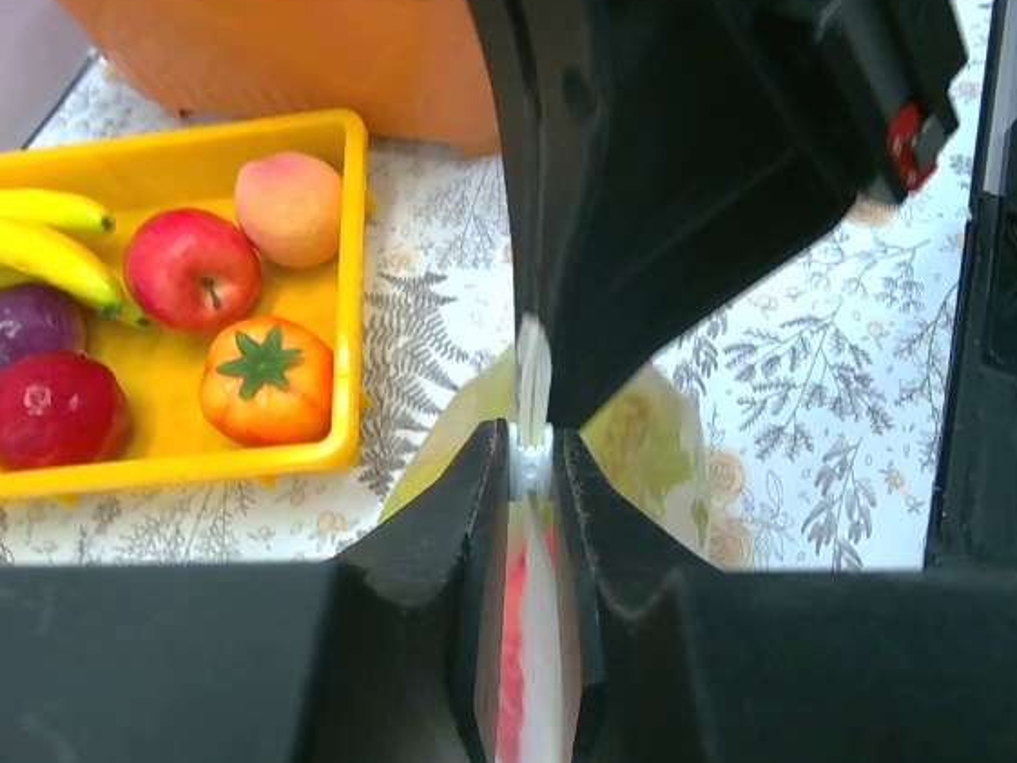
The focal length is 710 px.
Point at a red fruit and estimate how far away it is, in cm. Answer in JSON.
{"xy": [53, 412], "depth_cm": 38.9}
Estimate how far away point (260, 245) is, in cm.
45.2
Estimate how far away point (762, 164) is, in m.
0.132
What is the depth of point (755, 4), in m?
0.106
